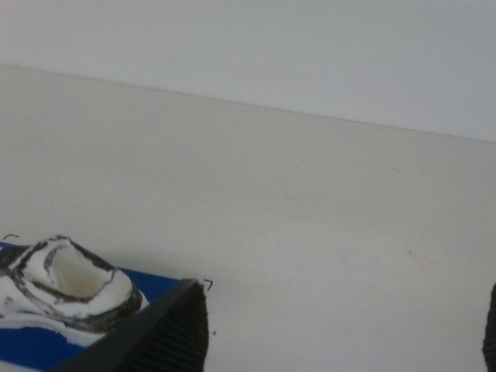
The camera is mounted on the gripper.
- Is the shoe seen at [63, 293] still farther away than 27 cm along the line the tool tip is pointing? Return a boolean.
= False
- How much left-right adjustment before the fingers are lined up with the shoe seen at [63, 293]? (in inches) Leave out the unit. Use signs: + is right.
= -7.3
